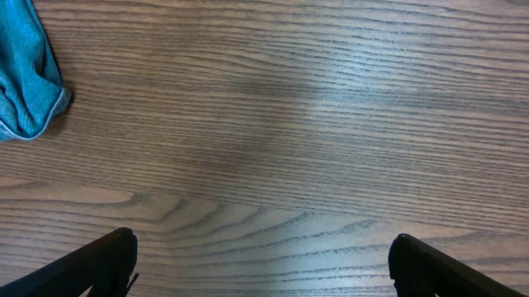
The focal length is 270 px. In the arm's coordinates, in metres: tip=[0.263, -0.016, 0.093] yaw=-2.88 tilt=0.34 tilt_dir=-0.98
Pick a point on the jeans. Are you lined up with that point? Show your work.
Jeans: at (25, 74)
Going straight down, the gripper lands at: (280, 177)
Error right in the picture ~ -0.172 m
Error up in the picture ~ 0.071 m
Picture right, in the arm's axes = (cos(yaw), sin(yaw)) = (cos(-2.88), sin(-2.88)) = (-0.966, -0.259)
Picture up, in the arm's axes = (-sin(yaw), cos(yaw)) = (0.259, -0.966)
Move = error right * picture right + error up * picture up = -0.172 * (-0.966, -0.259) + 0.071 * (0.259, -0.966) = (0.185, -0.024) m
Target = tip + move = (0.263, -0.016) + (0.185, -0.024) = (0.448, -0.040) m
Length of the move = sqrt(0.185**2 + (-0.024)**2) = 0.187 m
Lined up (within 0.02 m)? 0.187 >= 0.02, so no
